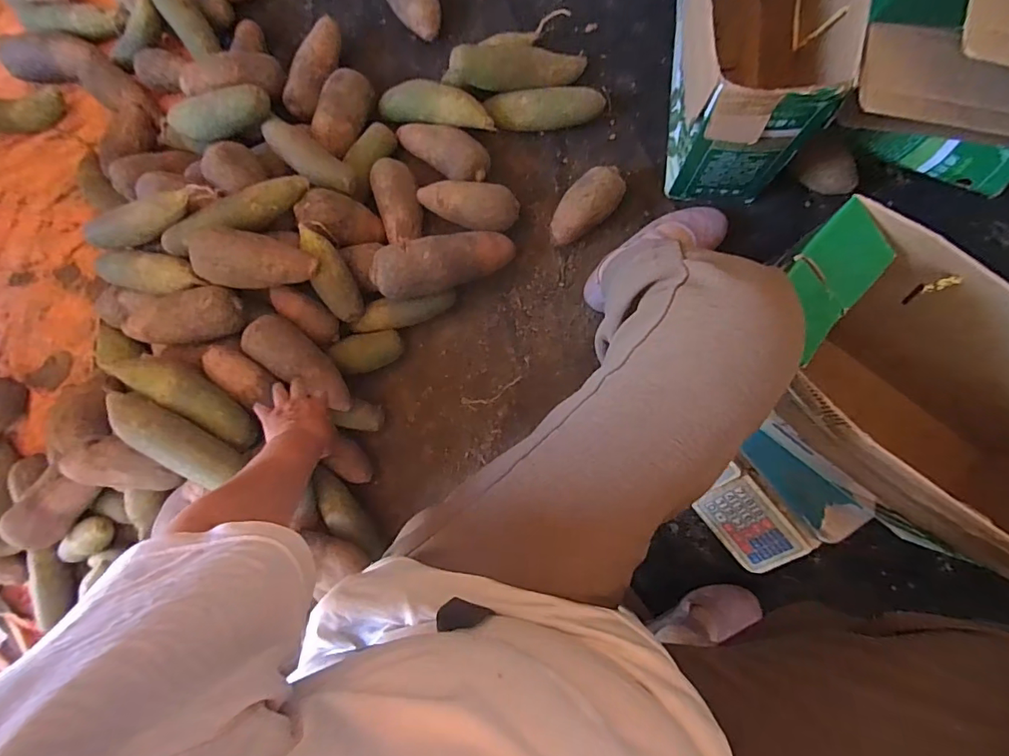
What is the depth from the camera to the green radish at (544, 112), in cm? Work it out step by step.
Edges: (488, 113), (606, 101)
True size across the line of sight ≈ 19.0 cm
Apparent size = √((606 - 488)² + (113 - 101)²) = 119 px
Focal length ≈ 480 px
Depth = focal length · true size / apparent size = 480 · 19.0 / 119 = 76.6 cm
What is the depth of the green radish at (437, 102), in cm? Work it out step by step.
Edges: (378, 110), (493, 119)
True size across the line of sight ≈ 19.0 cm
Apparent size = √((493 - 378)² + (119 - 110)²) = 115 px
Depth = focal length · true size / apparent size = 480 · 19.0 / 115 = 79.3 cm
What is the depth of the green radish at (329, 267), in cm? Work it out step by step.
Edges: (301, 223), (354, 321)
True size across the line of sight ≈ 16.6 cm
Apparent size = √((354 - 301)² + (321 - 223)²) = 111 px
Depth = focal length · true size / apparent size = 480 · 16.6 / 111 = 71.8 cm
